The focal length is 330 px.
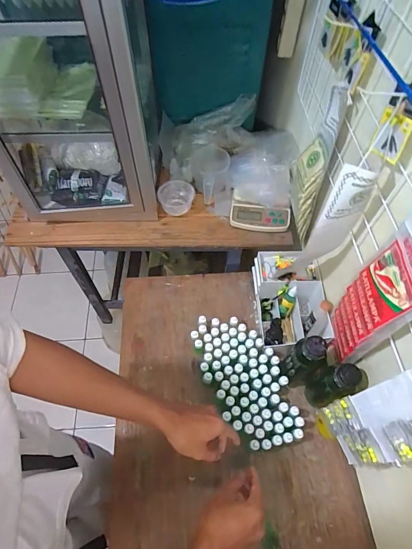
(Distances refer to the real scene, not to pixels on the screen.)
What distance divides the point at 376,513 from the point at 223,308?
0.50 m

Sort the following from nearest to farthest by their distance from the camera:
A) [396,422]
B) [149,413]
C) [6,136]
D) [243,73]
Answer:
[396,422] → [149,413] → [6,136] → [243,73]

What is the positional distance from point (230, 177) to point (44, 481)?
30.64 inches

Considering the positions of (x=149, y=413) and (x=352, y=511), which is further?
(x=352, y=511)

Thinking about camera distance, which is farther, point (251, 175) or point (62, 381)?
point (251, 175)

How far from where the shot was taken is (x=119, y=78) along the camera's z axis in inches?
32.90

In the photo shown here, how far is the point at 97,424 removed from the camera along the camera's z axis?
1.35m

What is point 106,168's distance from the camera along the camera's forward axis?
0.87 metres

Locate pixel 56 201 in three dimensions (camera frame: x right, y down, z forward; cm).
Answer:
(-39.9, -19.5, 87.0)

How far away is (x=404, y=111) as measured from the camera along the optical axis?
426mm

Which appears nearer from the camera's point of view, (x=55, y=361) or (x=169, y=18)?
(x=55, y=361)

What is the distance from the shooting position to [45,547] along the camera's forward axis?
0.46 m

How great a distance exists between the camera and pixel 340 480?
67.4 cm

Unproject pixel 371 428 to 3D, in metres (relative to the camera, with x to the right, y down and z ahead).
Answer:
(0.255, 0.238, 0.528)

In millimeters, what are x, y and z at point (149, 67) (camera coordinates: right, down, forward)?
(-143, -516, 825)

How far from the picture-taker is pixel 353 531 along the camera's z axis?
63.1 centimetres

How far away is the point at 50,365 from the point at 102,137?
50.3 centimetres

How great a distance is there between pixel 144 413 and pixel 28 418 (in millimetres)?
217

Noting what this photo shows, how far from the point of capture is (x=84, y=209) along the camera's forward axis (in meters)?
0.85

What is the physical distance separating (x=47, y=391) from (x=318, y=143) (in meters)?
0.67

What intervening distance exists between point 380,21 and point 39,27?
0.52 meters

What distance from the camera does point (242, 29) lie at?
3.250 feet

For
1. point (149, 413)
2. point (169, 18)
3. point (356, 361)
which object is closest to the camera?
point (149, 413)
